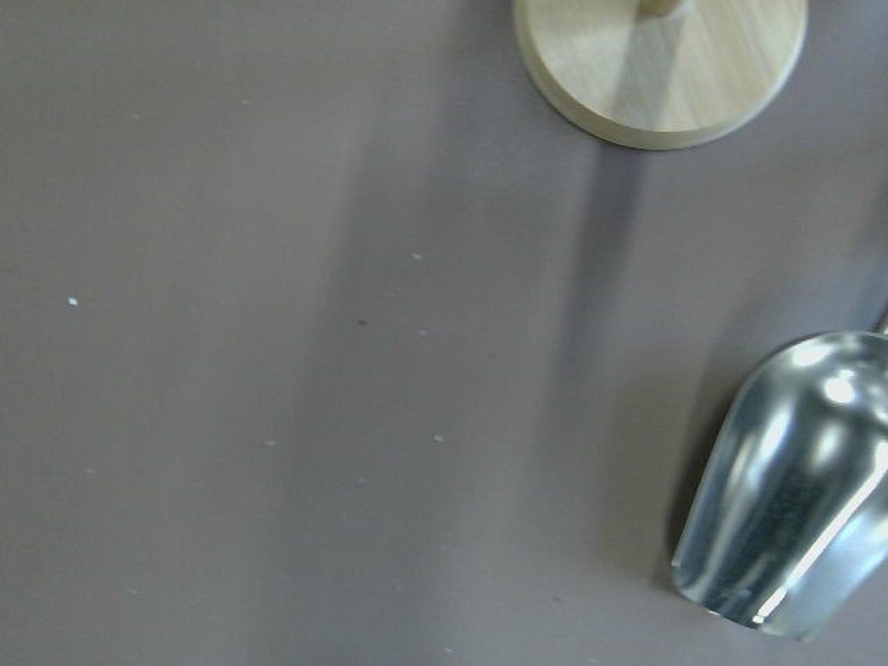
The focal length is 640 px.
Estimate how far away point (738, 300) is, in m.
0.32
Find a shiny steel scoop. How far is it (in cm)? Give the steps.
Position in the image: (784, 533)
Edges: (755, 627), (859, 332)
Apparent size = √((859 - 755)² + (627 - 332)²) = 313 px
Actual size ≈ 14.4 cm
Depth = focal length · actual size / apparent size = 640 · 14.4 / 313 = 29.4 cm
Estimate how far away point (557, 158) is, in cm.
33.1
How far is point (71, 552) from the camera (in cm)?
31.4
